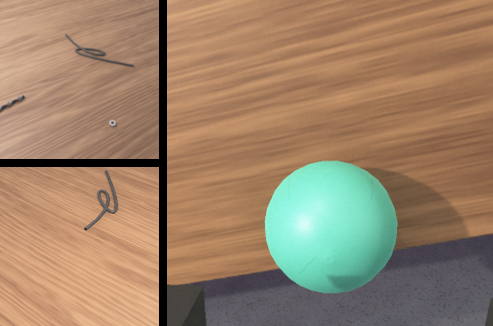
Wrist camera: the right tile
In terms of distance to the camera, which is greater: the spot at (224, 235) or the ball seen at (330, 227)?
I'd go with the spot at (224, 235).
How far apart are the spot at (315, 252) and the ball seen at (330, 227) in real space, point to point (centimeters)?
Approximately 1.3 centimeters.
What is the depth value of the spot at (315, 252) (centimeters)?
That's 15.1 centimeters.
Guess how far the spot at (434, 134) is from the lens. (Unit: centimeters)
Depth: 20.5 centimeters.
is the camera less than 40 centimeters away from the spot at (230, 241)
Yes
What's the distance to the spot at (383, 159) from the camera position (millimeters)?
Roughly 208 millimeters from the viewpoint.
